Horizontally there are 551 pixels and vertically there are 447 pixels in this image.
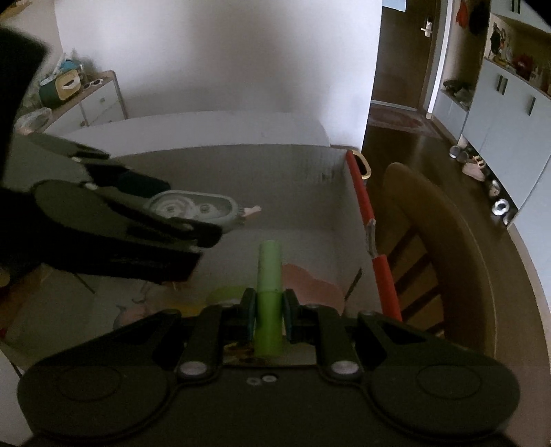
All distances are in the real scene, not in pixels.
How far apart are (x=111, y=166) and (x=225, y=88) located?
41.49 inches

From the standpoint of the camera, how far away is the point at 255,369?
0.186 ft

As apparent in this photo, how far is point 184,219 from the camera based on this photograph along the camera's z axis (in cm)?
15.4

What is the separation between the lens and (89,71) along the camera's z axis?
34.01 inches

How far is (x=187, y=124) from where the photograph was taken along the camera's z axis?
0.459 metres

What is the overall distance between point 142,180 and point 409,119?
8.566 ft

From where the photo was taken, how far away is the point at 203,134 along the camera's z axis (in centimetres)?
42.9

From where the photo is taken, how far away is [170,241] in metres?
0.118

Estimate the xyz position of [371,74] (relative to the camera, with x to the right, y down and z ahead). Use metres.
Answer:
(0.432, -0.697, 0.885)

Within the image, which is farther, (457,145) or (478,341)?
(457,145)

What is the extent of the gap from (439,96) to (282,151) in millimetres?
2672

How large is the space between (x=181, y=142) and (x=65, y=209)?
1.242 feet

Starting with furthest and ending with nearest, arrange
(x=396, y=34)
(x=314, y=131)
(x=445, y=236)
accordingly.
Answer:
(x=396, y=34) → (x=314, y=131) → (x=445, y=236)

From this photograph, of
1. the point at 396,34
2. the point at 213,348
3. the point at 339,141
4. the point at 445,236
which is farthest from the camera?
the point at 396,34

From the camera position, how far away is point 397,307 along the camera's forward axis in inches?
4.45

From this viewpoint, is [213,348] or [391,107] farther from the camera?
[391,107]

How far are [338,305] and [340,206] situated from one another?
94 mm

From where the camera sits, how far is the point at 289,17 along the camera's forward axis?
0.732m

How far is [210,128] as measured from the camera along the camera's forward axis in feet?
1.455

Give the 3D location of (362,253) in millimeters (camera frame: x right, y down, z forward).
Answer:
(59, 11, 158)

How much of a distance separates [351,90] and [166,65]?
840mm

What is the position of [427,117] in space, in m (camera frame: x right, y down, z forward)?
(1.626, -1.230, 2.098)
